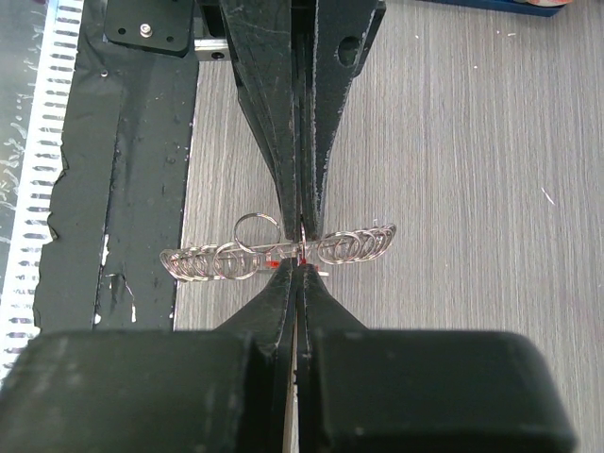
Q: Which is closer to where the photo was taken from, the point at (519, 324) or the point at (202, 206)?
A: the point at (202, 206)
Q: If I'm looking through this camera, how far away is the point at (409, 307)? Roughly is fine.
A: 35 centimeters
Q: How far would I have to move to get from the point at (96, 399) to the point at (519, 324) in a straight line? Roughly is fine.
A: 42 centimeters
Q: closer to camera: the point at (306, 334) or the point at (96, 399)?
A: the point at (96, 399)
